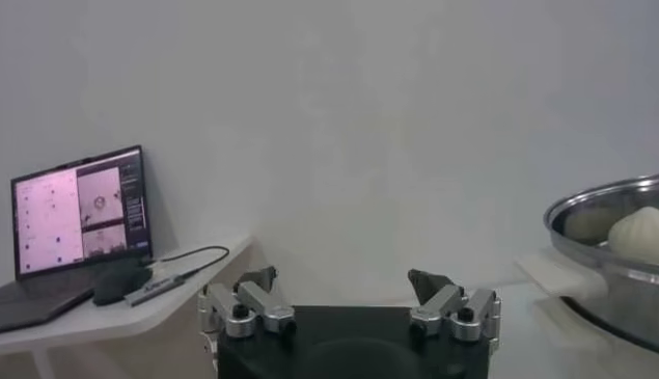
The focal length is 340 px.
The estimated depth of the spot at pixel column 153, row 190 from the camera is 80.2 cm.
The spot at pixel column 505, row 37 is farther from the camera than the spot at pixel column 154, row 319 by 18.4 cm.
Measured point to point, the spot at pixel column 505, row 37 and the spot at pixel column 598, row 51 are 15.6 cm apart.
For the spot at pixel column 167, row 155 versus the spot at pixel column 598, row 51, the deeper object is the spot at pixel column 167, row 155.
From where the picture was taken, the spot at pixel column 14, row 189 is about 83.7 cm away.
